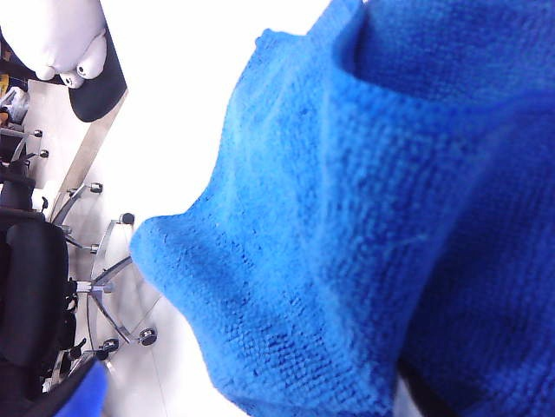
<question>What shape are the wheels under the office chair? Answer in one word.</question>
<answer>Round</answer>
<question>How far does the camera sit from the spot at pixel (401, 270), in metres?</question>
<answer>approximately 0.098 m</answer>
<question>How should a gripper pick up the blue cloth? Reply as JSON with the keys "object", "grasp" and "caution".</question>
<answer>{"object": "blue cloth", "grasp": "pinch a raised fold and lift slowly", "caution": "avoid scraping the surface underneath"}</answer>
<question>I'm trying to figure out if the spot at pixel (518, 187) or the spot at pixel (325, 372) is closer to the camera. Which?</question>
<answer>the spot at pixel (518, 187)</answer>
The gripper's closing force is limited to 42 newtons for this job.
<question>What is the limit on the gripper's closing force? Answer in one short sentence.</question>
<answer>The closing force limit is 42 newtons.</answer>
<question>Is the rag located at (347, 218) or the spot at pixel (136, 44) the nearer one?</question>
<answer>the rag located at (347, 218)</answer>
<question>Are the camera and the spot at pixel (124, 340) less than 0.7 m apart? True or false?</question>
<answer>false</answer>
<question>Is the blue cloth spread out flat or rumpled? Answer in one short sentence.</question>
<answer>The blue cloth is rumpled, with raised folds.</answer>
